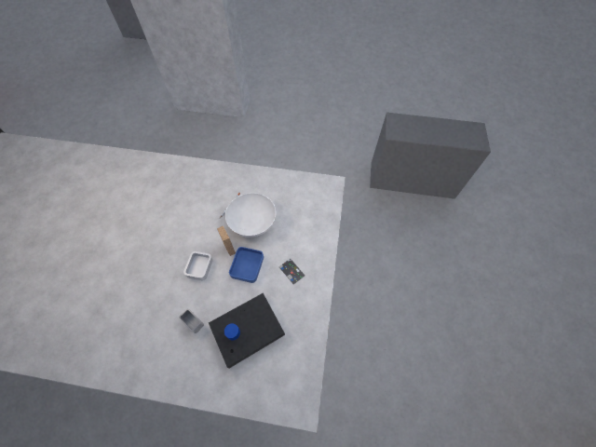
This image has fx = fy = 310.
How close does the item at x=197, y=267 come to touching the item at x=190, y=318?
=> Approx. 11.0 centimetres.
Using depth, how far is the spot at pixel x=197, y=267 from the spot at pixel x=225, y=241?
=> Approx. 16.3 centimetres.
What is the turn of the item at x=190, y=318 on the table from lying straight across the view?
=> Approx. 40 degrees.
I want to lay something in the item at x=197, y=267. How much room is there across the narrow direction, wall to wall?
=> Approx. 6.3 centimetres.
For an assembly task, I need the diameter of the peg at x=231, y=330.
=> Approx. 4.2 centimetres.
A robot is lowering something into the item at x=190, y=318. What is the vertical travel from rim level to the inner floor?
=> Approx. 3.3 centimetres.
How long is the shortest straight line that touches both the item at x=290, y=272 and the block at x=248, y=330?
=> Approx. 10.2 centimetres.
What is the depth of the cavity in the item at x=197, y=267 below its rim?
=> Approx. 2.2 centimetres.
